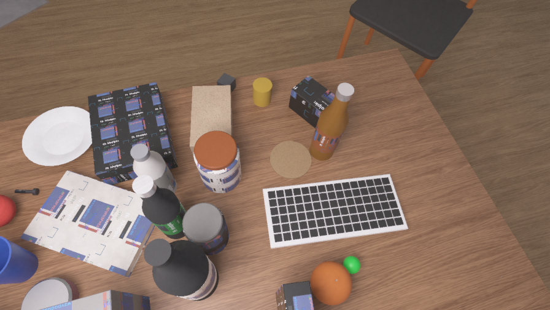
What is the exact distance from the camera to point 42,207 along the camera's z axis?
64.1 centimetres

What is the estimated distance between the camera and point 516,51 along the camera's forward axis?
1.980 metres

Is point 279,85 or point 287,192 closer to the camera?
point 287,192

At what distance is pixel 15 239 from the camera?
0.633m

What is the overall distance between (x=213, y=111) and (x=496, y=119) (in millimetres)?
1687

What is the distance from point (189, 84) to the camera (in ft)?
5.614

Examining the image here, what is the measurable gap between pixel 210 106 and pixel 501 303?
745 mm

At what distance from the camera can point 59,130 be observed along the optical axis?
0.747 m

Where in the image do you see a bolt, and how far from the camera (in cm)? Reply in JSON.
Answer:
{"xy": [32, 192], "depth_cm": 66.5}

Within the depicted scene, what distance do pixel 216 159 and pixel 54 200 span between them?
0.360 metres

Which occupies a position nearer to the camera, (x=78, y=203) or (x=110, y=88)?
(x=78, y=203)

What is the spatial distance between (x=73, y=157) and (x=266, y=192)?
439 millimetres

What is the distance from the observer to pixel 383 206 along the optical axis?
0.694 meters

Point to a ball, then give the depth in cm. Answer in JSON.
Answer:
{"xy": [352, 264], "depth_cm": 61.7}

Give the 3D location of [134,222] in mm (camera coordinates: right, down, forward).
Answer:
(-285, 137, 638)

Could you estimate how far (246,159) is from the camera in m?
0.745

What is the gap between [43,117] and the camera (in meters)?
0.746

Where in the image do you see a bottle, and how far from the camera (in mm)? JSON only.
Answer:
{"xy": [182, 269], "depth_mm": 408}

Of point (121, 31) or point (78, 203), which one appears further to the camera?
point (121, 31)

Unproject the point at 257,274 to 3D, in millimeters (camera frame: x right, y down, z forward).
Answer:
(-35, 240, 630)

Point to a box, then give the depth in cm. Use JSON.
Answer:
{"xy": [310, 99], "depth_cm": 74.4}
